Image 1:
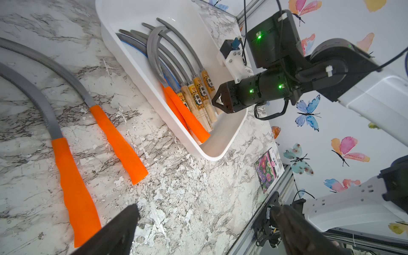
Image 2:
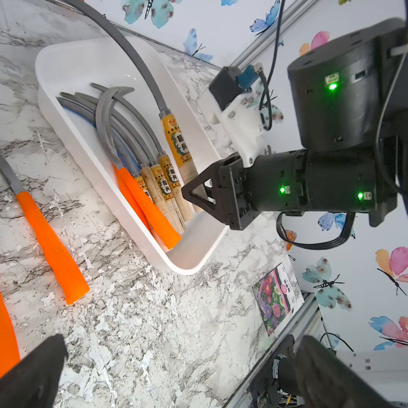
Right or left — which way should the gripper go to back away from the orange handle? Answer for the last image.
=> right
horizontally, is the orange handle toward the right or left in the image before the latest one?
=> left
